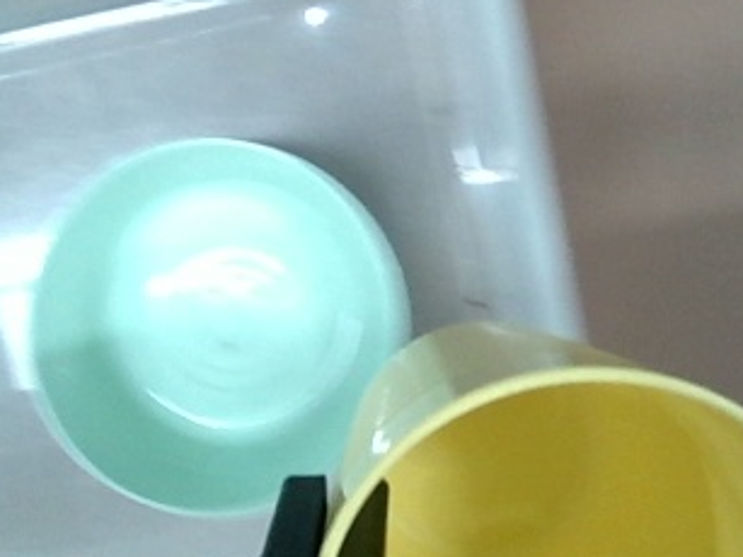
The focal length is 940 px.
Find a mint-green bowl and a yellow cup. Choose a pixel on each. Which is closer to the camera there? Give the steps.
Mint-green bowl: pixel (223, 301), depth ≈ 34.1 cm
Yellow cup: pixel (579, 480), depth ≈ 19.6 cm
Compare the depths: 19.6 < 34.1
Closer: yellow cup
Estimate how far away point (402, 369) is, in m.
0.19
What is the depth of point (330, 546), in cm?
12.9
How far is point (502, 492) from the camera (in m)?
0.20
